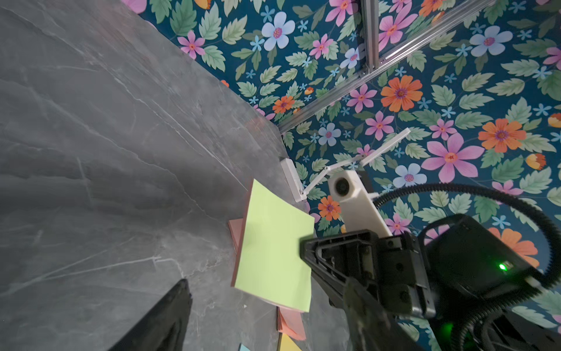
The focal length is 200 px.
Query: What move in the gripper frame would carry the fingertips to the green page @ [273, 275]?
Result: 0.2 cm right / 4.1 cm down / 3.8 cm forward
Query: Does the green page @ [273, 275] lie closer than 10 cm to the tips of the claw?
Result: Yes
